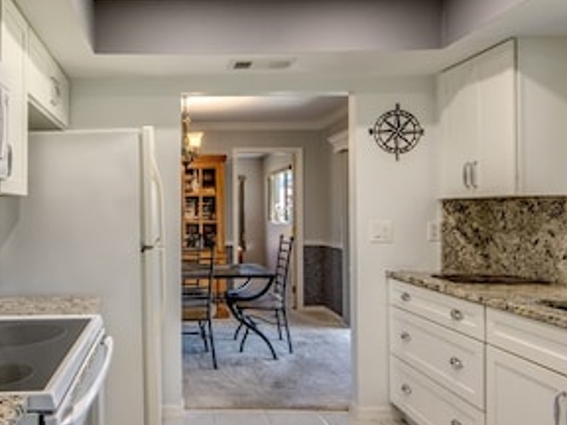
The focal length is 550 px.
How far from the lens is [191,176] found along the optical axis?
21.5ft

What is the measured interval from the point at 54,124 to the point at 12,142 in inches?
38.8

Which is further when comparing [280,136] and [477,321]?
[280,136]

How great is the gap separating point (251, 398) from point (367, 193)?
1.50 meters

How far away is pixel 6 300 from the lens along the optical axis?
2092mm

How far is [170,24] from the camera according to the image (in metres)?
2.68

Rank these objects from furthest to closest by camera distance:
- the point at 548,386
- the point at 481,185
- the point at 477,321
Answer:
the point at 481,185 → the point at 477,321 → the point at 548,386

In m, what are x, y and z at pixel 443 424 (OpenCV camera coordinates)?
(0.70, 0.98, 2.82)

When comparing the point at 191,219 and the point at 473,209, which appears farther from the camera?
the point at 191,219

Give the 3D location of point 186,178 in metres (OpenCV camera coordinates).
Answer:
(-1.20, -0.42, 6.50)

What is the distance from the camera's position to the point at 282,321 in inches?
237

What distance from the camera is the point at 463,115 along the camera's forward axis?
3.22 m

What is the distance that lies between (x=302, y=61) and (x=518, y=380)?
1.77 metres

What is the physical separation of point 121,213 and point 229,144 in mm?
4306

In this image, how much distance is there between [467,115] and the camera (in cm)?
319

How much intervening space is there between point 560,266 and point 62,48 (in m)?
2.61

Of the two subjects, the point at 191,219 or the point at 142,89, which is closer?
the point at 142,89

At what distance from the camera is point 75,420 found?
3.84ft

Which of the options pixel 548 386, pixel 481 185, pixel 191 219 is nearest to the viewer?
pixel 548 386

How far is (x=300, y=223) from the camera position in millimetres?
6713

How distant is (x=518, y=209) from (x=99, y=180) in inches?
87.0

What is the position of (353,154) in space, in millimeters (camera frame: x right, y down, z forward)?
(375, -348, 3410)

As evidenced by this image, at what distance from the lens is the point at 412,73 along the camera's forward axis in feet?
11.1
